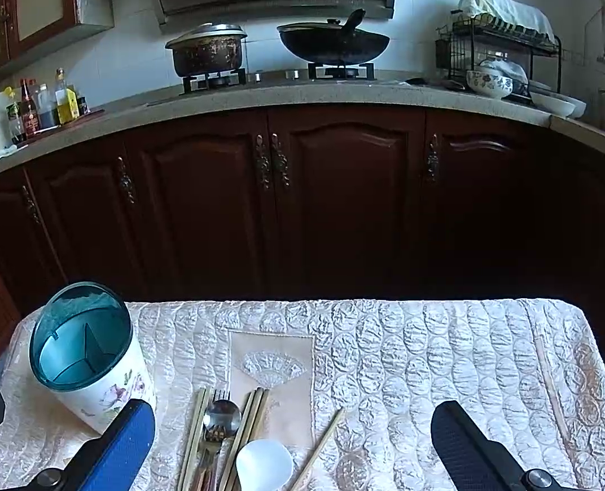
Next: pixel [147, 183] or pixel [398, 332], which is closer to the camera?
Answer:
The closer one is pixel [398, 332].
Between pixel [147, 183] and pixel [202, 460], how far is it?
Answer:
They're about 0.818 metres apart.
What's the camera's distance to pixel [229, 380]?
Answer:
The depth is 0.373 metres.
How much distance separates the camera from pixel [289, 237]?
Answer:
Somewhere near 1.001 metres.
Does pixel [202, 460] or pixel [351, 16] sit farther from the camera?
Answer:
The more distant is pixel [351, 16].
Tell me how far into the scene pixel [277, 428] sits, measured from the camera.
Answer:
0.322 metres, roughly.
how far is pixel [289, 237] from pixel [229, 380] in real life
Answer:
Looks like 0.655 metres.
